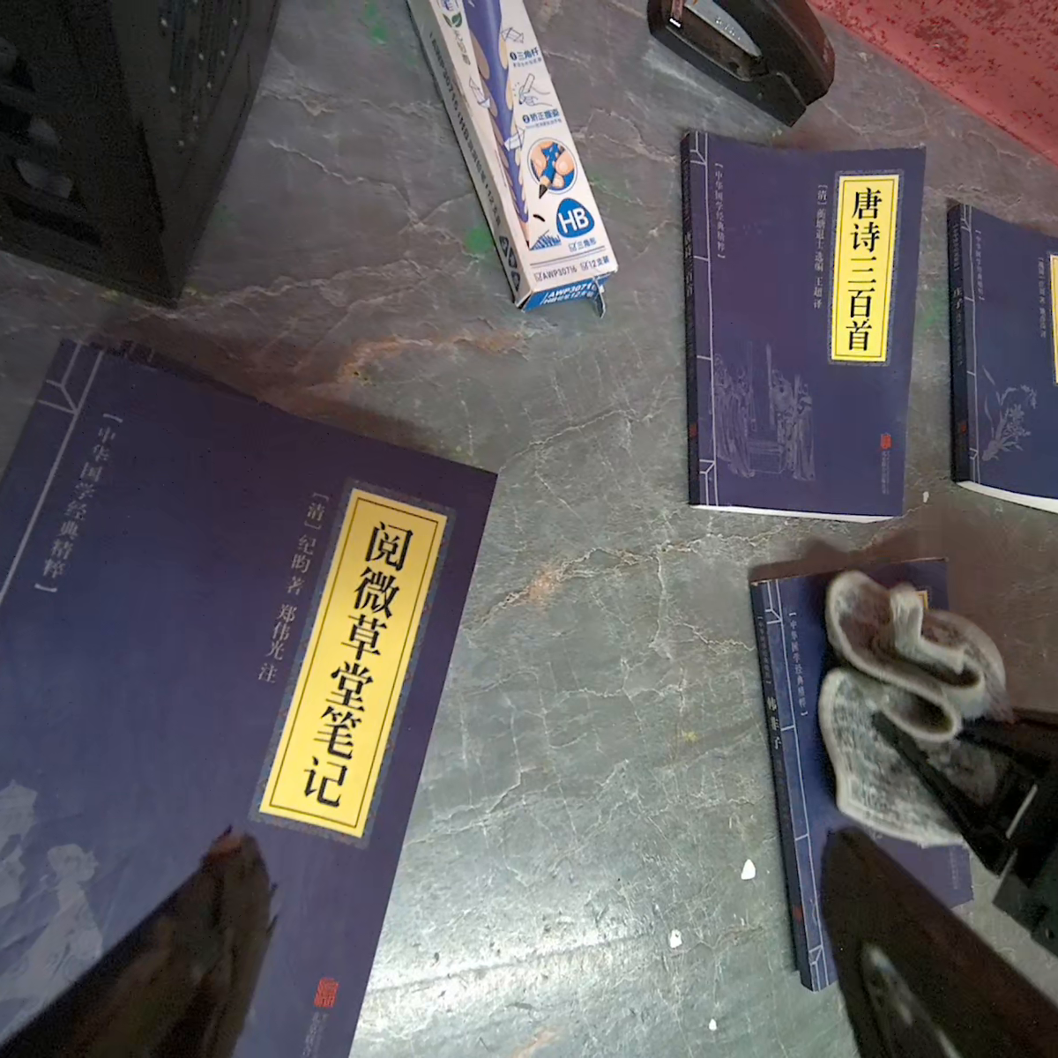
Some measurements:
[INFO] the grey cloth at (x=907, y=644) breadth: 0.056 meters
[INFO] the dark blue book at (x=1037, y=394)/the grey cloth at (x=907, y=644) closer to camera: the grey cloth
